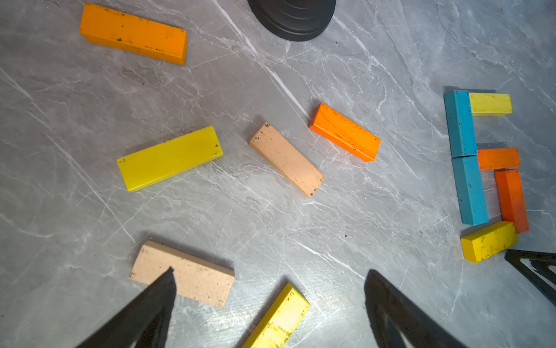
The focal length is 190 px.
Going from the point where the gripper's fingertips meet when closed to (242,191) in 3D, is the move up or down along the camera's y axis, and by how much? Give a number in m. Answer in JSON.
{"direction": "up", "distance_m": 0.030}

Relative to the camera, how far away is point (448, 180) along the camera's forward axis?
0.28m

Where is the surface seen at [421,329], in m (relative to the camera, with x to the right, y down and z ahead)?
(0.049, 0.049, 0.064)

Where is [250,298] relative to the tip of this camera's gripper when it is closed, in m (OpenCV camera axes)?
(-0.023, 0.076, 0.109)

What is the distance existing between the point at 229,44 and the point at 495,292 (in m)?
0.49

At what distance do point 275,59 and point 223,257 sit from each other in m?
0.22

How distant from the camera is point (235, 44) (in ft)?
0.73

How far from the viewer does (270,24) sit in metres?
0.23

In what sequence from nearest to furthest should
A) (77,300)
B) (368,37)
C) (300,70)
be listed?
(77,300) < (300,70) < (368,37)

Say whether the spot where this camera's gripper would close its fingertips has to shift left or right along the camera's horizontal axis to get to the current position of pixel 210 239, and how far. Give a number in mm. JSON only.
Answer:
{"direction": "left", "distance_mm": 63}

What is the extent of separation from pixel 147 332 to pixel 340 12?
1.134 feet

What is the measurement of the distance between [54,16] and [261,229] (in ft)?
0.91

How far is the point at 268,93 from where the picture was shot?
22.7cm

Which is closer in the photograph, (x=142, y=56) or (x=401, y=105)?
(x=142, y=56)

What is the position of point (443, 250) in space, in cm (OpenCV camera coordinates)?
(23.9, 10.4, 27.1)

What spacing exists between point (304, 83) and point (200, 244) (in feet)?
0.68

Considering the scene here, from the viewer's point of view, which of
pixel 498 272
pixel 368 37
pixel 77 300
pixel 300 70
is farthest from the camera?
pixel 498 272

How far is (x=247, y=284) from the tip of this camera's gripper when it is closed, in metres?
0.13

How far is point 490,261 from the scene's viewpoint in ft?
0.96

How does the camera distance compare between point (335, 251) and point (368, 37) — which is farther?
point (368, 37)

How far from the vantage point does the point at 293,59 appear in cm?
23.8

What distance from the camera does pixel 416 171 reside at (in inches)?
10.66

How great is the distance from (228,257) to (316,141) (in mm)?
157

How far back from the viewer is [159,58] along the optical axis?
198 mm

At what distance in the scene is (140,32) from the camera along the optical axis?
18.7 cm

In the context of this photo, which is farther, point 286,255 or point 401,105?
point 401,105

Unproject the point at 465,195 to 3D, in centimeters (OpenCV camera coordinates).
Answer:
(27.4, 3.3, 27.6)
